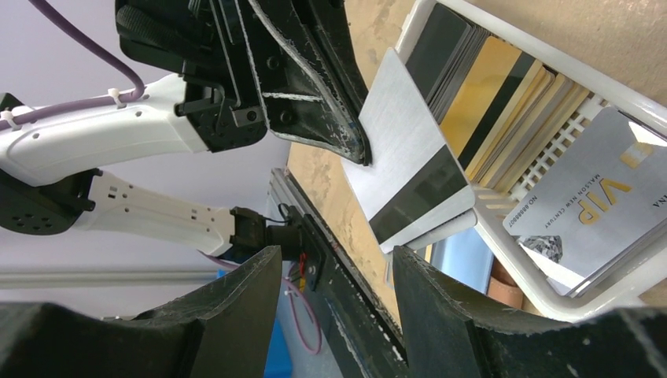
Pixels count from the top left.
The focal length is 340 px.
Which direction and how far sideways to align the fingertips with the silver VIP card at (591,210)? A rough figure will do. 13 cm right
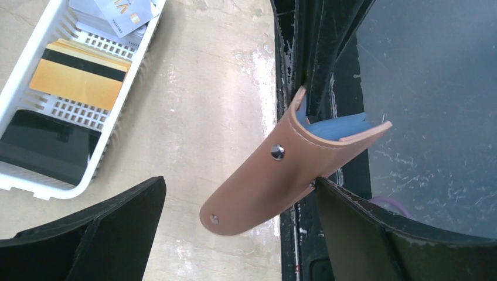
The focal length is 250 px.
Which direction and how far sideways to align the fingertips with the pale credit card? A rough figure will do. 13 cm left
